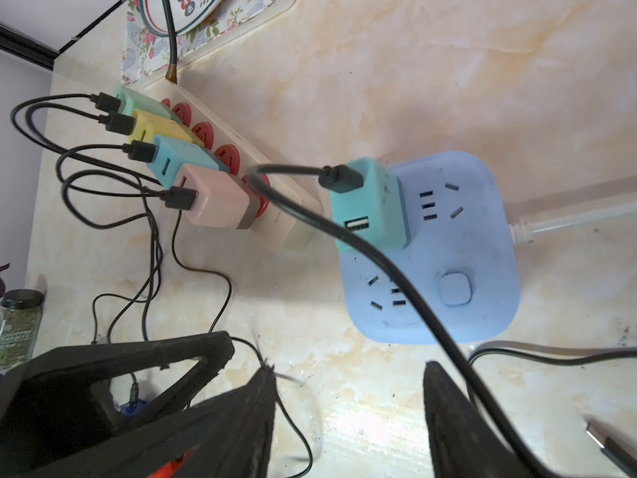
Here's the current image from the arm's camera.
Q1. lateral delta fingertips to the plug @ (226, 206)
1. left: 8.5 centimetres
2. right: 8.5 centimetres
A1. 1. left: 8.5 centimetres

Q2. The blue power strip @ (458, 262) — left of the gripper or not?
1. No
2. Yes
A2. 1. No

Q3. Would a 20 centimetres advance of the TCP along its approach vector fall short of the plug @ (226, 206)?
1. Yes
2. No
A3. 2. No

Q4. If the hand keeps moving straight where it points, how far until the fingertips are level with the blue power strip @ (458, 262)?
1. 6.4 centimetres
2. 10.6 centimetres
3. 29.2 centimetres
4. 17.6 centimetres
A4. 1. 6.4 centimetres

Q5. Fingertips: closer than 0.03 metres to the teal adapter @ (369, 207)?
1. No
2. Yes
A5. 1. No

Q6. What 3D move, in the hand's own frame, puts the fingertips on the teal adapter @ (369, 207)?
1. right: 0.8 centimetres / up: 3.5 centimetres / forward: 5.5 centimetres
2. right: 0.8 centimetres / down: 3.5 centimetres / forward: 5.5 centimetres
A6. 1. right: 0.8 centimetres / up: 3.5 centimetres / forward: 5.5 centimetres

